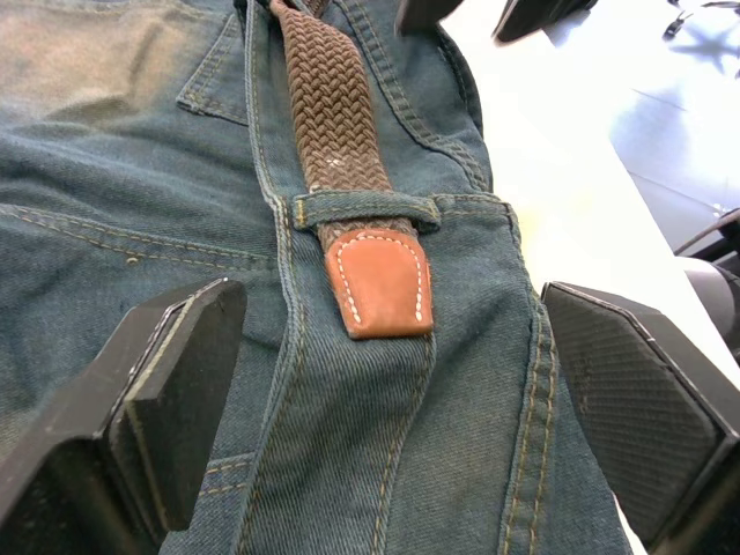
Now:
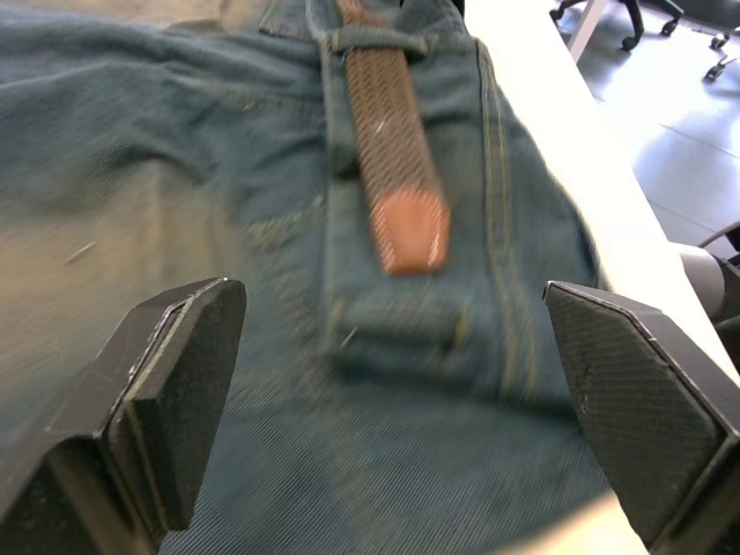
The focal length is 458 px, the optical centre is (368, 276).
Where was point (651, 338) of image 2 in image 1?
on the gripper
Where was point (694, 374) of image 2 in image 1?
on the gripper
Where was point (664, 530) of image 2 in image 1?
on the gripper
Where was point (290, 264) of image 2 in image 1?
hidden
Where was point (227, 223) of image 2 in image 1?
hidden
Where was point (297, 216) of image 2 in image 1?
hidden
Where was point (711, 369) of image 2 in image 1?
on the gripper
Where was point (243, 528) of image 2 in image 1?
out of view
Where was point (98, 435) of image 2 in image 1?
on the gripper
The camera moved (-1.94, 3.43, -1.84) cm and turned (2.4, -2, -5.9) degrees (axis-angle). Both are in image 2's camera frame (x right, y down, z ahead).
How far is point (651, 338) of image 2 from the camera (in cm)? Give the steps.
Same point in image 1: it moves with the camera, so can't triangulate
Depth: about 6.9 cm
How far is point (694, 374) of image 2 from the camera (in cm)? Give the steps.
Same point in image 1: it moves with the camera, so can't triangulate
Depth: about 6.2 cm
